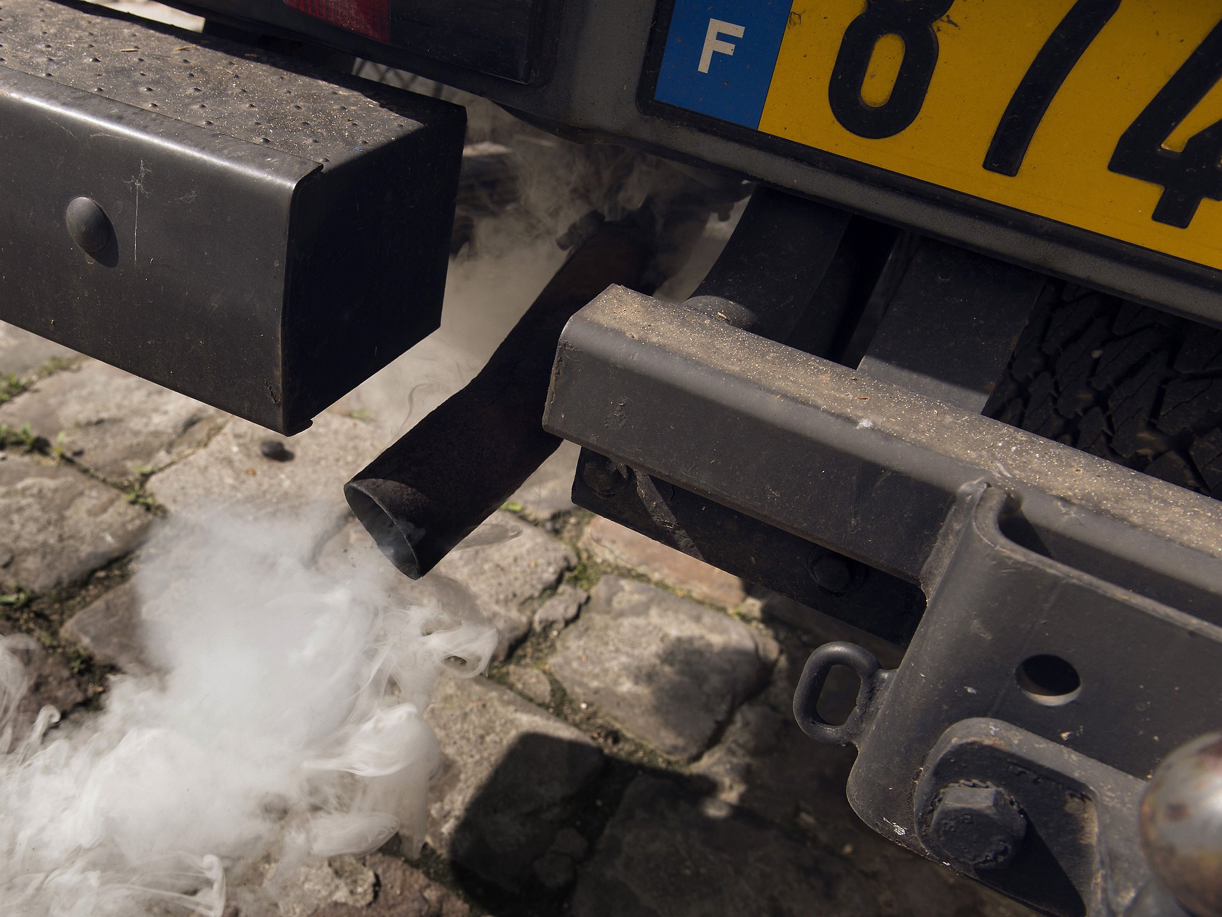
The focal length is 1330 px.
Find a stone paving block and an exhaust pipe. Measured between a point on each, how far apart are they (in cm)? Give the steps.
Stone paving block: at (268, 476), depth ≈ 83.5 cm
Exhaust pipe: at (488, 421), depth ≈ 49.9 cm
Difference across the image ≈ 17.1 cm
Depth difference = 83.5 - 49.9 = 33.6 cm
Total distance = √(difference across the image² + depth difference²) = √(17.1² + 33.6²) = 37.7 cm
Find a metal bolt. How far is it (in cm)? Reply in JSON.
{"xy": [978, 825], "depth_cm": 38.6}
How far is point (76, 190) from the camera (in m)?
0.468
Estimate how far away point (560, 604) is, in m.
0.780
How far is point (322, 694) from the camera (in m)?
0.668
